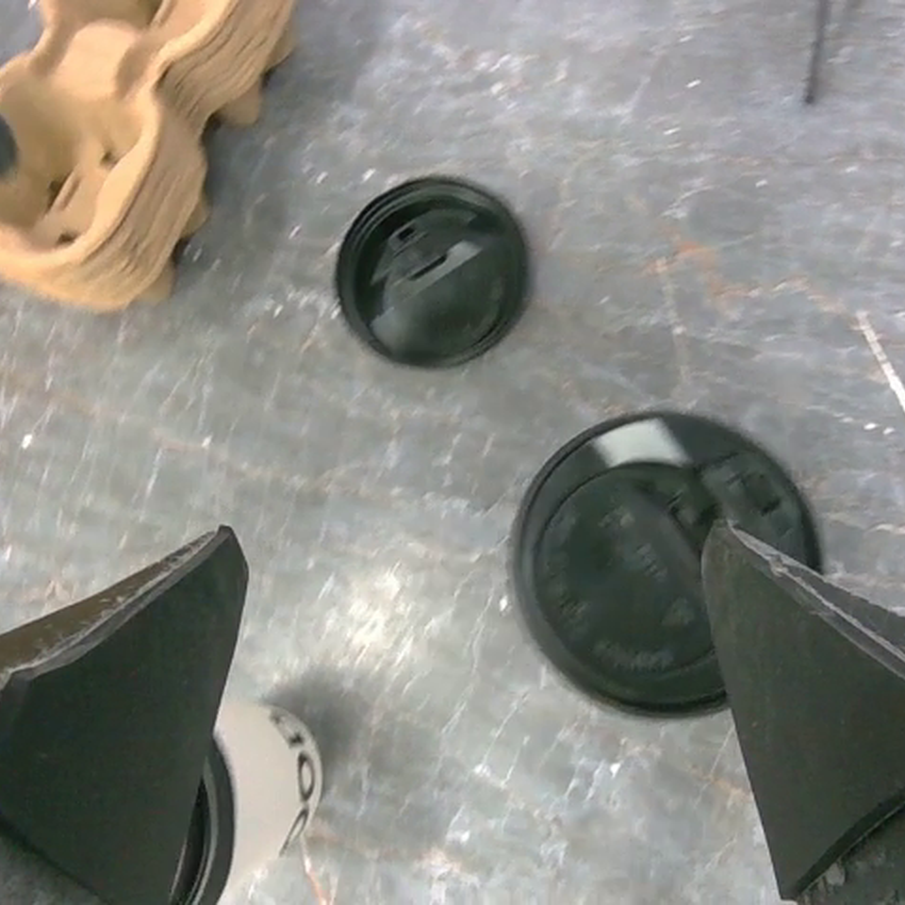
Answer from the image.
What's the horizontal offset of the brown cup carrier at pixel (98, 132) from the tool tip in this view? 7.3 inches to the left
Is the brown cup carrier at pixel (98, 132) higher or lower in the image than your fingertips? higher
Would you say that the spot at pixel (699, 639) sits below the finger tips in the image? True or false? true
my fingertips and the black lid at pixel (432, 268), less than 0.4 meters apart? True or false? true
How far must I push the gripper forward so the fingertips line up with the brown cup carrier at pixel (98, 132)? approximately 11.5 inches
